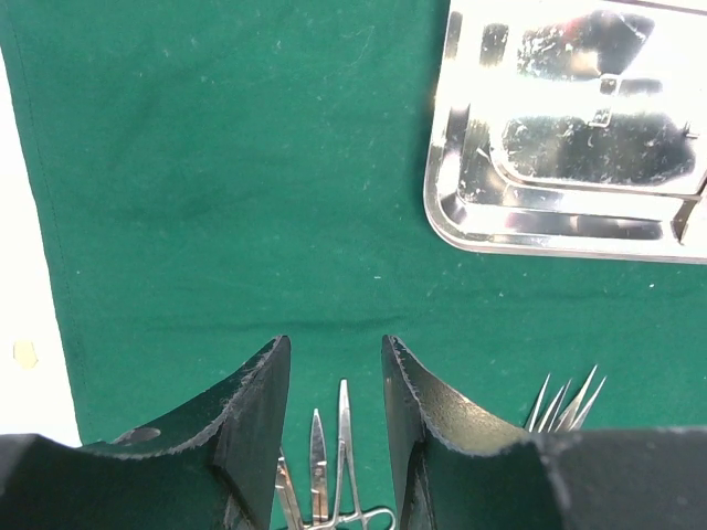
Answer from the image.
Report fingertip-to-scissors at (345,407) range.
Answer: about 13.8 cm
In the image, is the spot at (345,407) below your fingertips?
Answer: yes
